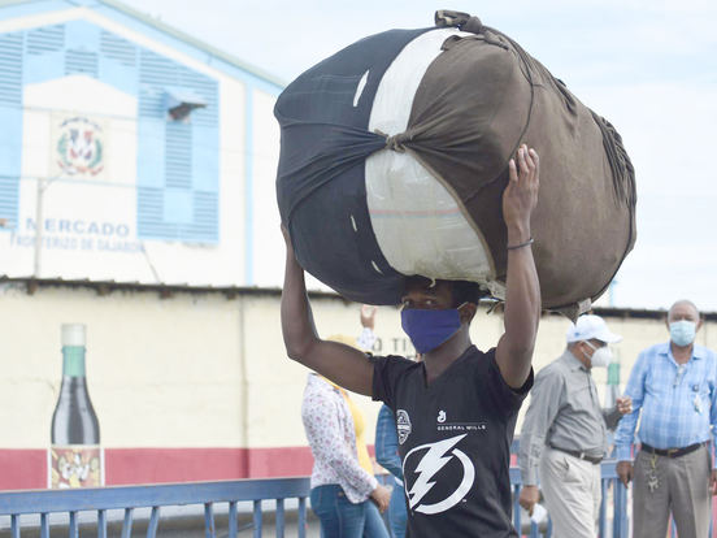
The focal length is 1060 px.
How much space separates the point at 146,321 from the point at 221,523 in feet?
22.0

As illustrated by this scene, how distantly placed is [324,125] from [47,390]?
9.29 m

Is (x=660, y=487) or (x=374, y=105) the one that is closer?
(x=374, y=105)

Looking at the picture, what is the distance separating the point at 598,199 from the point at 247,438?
9.67m

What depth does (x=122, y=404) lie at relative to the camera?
12300 mm

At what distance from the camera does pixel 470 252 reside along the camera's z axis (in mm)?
3368

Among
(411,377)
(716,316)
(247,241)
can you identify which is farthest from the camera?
(247,241)

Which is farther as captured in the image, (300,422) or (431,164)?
(300,422)

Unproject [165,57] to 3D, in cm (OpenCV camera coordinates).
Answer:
(-578, -633, 3168)

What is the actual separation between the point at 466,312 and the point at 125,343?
357 inches

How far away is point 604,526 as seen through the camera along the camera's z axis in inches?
324

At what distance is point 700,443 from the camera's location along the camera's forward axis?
7651 millimetres

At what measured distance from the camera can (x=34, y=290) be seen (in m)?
11.9

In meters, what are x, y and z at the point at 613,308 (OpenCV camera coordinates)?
(3.74, 0.58, 15.54)

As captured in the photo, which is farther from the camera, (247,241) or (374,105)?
(247,241)

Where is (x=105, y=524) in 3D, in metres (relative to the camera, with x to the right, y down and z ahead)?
(-1.27, 1.29, 5.33)

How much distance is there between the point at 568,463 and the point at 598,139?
3907mm

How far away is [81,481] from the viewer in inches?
485

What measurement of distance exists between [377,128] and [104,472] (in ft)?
31.9

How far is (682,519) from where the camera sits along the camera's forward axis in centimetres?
763

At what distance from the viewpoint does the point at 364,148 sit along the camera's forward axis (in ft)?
11.0

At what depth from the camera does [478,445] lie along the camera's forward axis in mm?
3618

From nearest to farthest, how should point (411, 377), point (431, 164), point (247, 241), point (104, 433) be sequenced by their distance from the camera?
point (431, 164)
point (411, 377)
point (104, 433)
point (247, 241)
